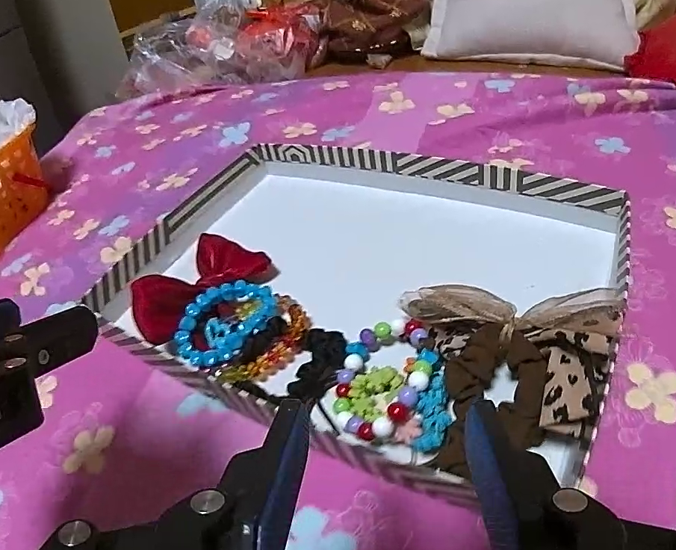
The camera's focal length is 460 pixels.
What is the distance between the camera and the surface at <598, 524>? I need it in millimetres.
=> 61 millimetres
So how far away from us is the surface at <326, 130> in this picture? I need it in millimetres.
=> 520 millimetres
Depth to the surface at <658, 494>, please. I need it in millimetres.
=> 156 millimetres
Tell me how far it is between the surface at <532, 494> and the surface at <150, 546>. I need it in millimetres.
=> 74 millimetres
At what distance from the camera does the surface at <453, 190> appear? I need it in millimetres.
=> 346 millimetres
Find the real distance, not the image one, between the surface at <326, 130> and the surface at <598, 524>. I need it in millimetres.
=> 508 millimetres
